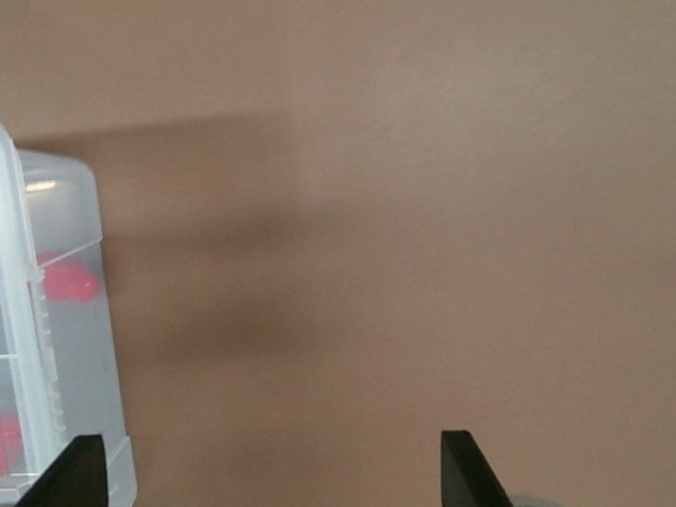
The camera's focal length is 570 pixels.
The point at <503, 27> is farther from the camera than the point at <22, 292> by 5.6 inches.
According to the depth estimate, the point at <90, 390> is 18.7 inches from the camera.
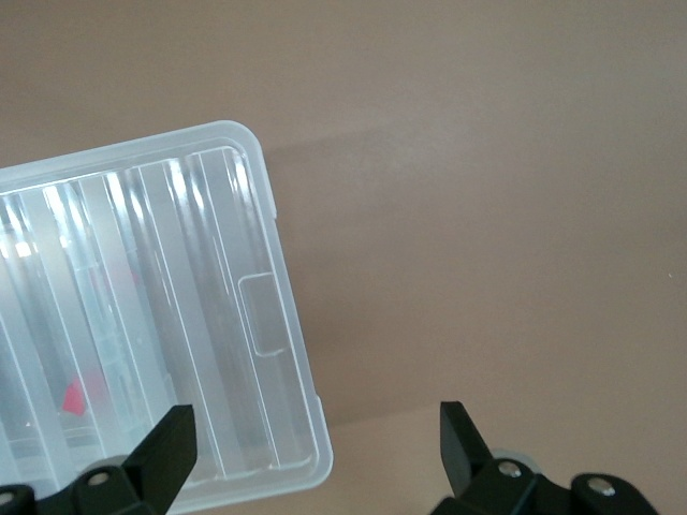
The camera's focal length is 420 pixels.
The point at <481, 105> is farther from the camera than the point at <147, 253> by 4.9 inches.
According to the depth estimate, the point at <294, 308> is 16.8 inches from the camera.
